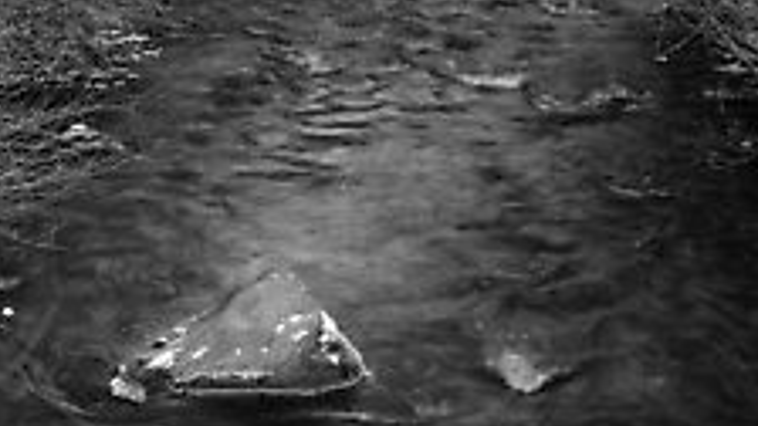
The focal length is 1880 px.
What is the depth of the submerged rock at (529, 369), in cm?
694.7
